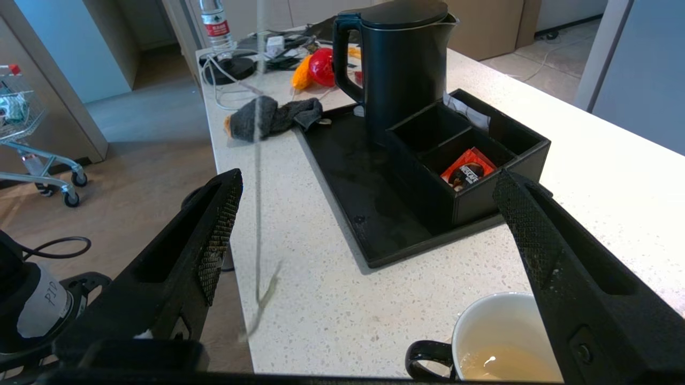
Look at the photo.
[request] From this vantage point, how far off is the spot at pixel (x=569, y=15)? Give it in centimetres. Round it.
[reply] 259
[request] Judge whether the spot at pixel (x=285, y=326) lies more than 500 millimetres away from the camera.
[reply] no
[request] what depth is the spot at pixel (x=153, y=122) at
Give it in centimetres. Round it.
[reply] 271
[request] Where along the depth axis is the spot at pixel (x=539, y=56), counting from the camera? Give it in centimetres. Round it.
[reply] 238
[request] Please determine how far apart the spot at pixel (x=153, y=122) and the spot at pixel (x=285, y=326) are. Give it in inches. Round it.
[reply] 112
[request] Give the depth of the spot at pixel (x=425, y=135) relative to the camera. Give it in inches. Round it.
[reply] 20
